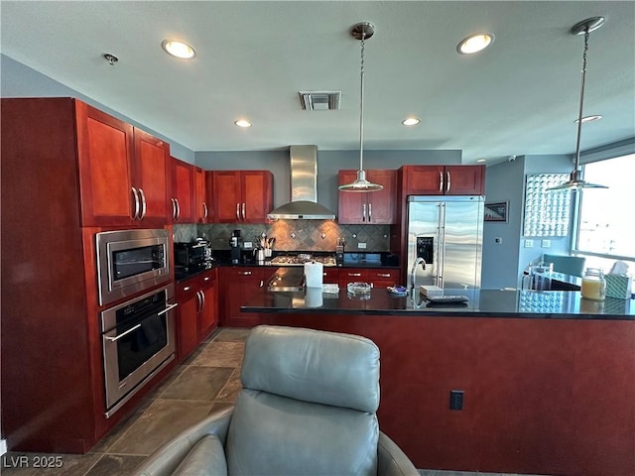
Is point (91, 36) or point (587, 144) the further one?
point (587, 144)

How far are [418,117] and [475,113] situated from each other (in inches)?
22.4

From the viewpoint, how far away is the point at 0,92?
6.06 feet

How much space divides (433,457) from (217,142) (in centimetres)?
413

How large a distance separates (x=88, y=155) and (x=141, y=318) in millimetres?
1265

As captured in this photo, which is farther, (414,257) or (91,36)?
(414,257)

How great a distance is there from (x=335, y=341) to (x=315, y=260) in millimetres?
3034

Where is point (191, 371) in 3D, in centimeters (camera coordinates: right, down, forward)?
(-131, 139, 286)

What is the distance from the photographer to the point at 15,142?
5.46 ft

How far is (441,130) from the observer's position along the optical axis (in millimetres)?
3361

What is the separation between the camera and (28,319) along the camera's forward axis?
175cm

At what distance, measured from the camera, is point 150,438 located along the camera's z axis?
1.97 m

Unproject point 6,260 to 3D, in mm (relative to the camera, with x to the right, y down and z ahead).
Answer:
(-1945, 140, 1712)

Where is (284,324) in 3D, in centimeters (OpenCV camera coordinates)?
(-22, 59, 185)

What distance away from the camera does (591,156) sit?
4121mm

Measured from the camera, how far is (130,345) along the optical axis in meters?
2.08

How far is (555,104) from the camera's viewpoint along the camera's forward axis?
8.64 feet

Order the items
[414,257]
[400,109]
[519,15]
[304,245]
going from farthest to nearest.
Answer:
[304,245], [414,257], [400,109], [519,15]

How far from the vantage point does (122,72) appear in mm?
2059

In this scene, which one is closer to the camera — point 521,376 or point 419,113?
point 521,376

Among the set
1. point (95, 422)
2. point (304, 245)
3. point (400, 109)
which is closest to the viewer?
point (95, 422)

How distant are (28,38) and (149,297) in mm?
1861

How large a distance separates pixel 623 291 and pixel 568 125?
7.74 ft
